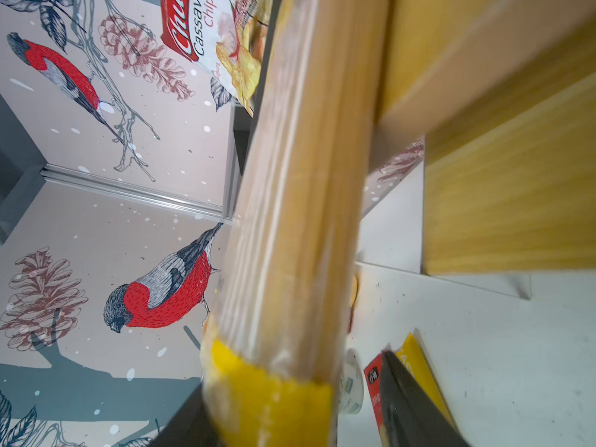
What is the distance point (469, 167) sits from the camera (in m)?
0.233

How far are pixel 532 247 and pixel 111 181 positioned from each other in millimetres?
988

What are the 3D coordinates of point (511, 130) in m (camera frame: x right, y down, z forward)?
(0.179, -0.073, 0.200)

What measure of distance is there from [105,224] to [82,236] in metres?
0.061

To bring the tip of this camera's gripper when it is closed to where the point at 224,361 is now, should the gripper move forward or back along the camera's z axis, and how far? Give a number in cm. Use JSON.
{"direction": "back", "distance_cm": 3.5}

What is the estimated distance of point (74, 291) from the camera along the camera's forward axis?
2.274 ft

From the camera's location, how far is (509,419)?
29.6 centimetres

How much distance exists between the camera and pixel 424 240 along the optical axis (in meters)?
0.272

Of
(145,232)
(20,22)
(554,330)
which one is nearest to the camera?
(554,330)

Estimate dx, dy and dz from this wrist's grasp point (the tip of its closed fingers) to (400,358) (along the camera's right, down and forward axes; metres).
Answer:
(0.188, 0.183, 0.363)

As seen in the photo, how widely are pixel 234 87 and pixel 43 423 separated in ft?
2.588

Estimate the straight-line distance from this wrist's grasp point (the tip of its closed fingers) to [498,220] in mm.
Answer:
198

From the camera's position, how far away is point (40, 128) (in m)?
0.663

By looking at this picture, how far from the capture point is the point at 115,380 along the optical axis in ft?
2.115

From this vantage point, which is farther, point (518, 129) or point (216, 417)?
point (518, 129)

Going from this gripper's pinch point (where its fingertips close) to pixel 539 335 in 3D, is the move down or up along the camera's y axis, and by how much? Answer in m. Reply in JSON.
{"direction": "down", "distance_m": 0.074}

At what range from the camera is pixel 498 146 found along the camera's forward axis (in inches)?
8.22

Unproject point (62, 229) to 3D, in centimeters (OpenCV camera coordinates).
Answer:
(-66.9, 1.4, 74.2)

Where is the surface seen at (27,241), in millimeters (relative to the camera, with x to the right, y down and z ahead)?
(-730, 44, 708)

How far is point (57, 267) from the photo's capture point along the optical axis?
70.5cm

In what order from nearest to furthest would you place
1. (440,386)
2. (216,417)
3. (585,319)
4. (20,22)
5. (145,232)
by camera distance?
1. (216,417)
2. (585,319)
3. (440,386)
4. (20,22)
5. (145,232)

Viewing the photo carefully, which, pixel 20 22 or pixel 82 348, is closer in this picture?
pixel 20 22

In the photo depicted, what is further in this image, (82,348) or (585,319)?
(82,348)

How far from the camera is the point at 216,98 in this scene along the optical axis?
54.5cm

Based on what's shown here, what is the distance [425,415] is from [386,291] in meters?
0.560

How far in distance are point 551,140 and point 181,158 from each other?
74.2 cm

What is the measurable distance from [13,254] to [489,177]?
1.033 m
